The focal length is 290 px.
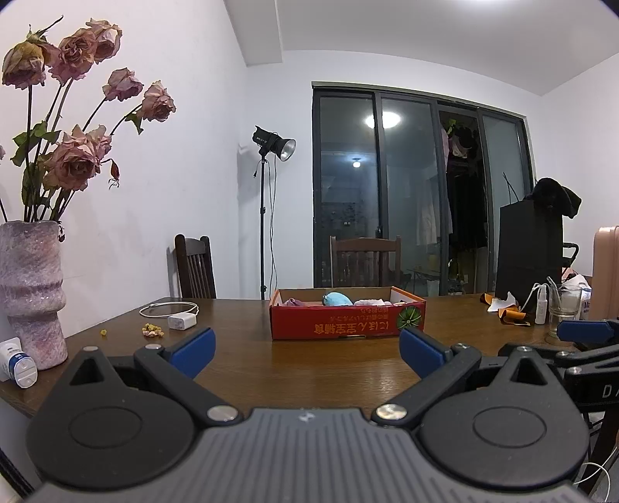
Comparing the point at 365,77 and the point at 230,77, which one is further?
the point at 365,77

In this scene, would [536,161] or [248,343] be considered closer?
[248,343]

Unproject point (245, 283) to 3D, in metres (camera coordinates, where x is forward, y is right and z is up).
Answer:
(2.241, -0.497, -0.193)

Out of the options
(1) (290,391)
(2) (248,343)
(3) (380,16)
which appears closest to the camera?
(1) (290,391)

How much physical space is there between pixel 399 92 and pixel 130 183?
241.0 centimetres

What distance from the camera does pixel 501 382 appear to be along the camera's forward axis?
6.3 cm

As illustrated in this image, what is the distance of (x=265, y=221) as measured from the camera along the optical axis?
218.1 cm

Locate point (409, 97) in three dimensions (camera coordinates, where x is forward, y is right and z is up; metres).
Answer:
(2.252, 0.932, 1.486)

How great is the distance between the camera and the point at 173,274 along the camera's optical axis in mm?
1073

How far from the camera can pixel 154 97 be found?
0.420 metres

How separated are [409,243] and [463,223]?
832 millimetres

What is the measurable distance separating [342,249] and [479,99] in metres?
2.231

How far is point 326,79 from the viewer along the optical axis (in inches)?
85.96

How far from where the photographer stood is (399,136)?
2.327 metres

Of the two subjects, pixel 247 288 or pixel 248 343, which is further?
pixel 247 288

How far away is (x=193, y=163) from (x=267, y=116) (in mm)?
1217

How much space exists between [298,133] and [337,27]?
3.328 feet

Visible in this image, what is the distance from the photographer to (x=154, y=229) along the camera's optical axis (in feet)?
2.974

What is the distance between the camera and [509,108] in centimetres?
217.4

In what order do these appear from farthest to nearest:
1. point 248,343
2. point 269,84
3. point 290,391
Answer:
point 269,84
point 248,343
point 290,391

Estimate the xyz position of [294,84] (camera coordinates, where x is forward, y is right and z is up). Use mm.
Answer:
(2181, -120, 1516)

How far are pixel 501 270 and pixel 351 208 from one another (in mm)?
1651

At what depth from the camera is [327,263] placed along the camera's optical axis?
2.366 meters
